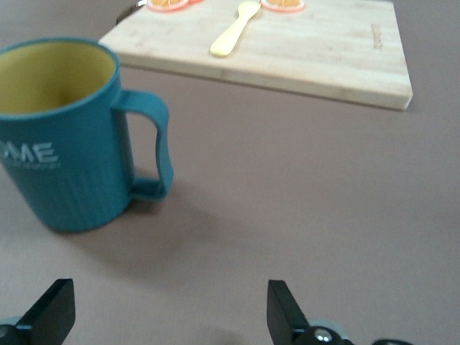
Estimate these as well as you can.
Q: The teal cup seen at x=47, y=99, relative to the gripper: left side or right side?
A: left
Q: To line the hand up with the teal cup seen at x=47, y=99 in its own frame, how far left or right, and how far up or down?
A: 8.8 cm to the left; 10.8 cm up
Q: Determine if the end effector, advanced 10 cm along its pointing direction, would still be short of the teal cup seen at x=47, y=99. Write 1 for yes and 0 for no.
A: 0
